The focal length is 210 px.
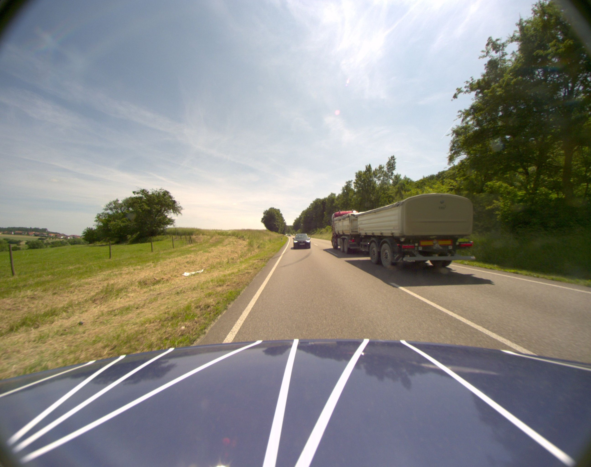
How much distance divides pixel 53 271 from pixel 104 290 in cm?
641

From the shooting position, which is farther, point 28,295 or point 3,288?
point 3,288

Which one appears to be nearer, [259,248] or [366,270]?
[366,270]

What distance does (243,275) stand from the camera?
8.08 metres

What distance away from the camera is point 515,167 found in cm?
1093

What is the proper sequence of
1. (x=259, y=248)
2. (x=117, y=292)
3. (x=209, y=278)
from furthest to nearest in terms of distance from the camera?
(x=259, y=248) → (x=209, y=278) → (x=117, y=292)

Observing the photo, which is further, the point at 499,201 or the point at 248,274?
the point at 248,274

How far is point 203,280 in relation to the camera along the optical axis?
28.8 ft

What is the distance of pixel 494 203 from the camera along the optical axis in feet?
15.6

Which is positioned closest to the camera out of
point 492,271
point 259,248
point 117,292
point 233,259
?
point 492,271

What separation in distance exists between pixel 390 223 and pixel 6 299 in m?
13.2

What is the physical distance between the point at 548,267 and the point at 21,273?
26.0m

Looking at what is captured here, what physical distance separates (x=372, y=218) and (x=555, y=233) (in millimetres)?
5414

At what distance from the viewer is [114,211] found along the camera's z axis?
48.7 m

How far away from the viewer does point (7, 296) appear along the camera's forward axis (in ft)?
22.9

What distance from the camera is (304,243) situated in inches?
886

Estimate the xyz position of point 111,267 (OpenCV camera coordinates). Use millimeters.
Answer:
(-10023, 1714, 11216)

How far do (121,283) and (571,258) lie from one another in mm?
17934

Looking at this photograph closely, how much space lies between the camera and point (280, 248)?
2194cm

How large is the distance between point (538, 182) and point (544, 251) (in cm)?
880

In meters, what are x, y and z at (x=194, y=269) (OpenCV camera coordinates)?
(-5.84, 1.91, 11.90)

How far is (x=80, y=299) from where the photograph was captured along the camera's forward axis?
7042 mm

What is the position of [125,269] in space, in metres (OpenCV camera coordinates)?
(-9.05, 1.78, 10.99)
